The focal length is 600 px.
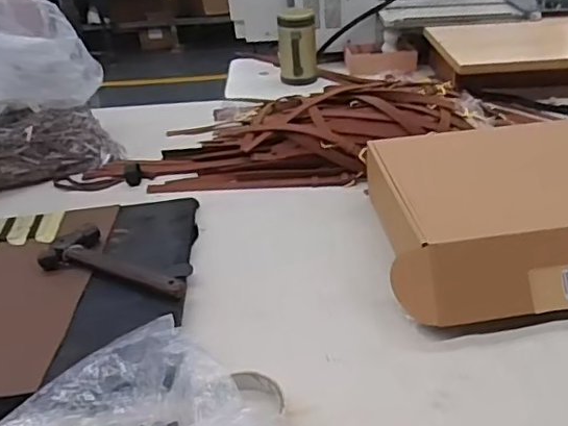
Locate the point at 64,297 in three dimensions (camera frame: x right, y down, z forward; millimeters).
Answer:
(-237, 93, 677)

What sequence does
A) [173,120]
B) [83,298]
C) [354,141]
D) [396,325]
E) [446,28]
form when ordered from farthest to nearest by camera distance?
[446,28] > [173,120] > [354,141] > [83,298] > [396,325]

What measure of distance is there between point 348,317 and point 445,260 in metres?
0.12

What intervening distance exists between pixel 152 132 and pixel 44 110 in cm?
19.5

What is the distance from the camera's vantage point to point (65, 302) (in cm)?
67.1

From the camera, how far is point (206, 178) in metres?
0.93

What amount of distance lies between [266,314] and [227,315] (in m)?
0.04

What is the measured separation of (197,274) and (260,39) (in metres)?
1.00

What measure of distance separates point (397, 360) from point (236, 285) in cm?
21.2

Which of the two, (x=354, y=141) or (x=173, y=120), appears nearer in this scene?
(x=354, y=141)

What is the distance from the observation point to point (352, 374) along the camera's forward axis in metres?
0.56

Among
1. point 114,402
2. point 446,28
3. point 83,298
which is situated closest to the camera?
point 114,402

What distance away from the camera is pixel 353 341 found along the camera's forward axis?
0.59m

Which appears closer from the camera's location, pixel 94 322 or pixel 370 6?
pixel 94 322

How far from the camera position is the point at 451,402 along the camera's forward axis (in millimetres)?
511

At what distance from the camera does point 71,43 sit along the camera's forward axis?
41.10 inches

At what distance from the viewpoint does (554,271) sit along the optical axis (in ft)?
1.92

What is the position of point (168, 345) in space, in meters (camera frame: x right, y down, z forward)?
(-0.098, 0.113, 0.521)

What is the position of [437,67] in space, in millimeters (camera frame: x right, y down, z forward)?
(363, -345, 1401)

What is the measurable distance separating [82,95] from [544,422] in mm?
835

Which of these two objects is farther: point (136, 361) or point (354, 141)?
point (354, 141)

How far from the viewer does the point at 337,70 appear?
1.40 meters

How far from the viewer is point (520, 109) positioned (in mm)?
1114
